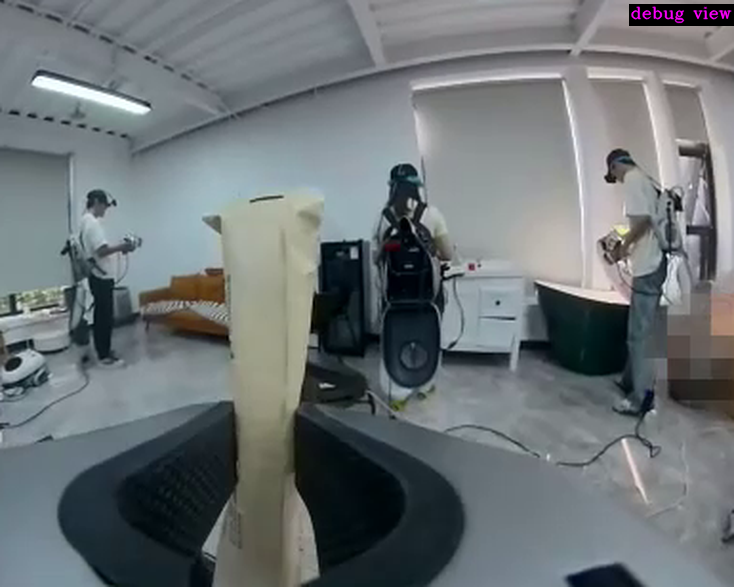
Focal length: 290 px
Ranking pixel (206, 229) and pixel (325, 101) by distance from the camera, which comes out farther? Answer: Pixel (206, 229)
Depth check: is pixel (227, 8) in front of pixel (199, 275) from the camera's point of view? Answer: Yes
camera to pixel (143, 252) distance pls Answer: 3.30 m
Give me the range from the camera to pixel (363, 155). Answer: 2.69 m
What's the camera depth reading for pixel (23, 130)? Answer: 1.43 m
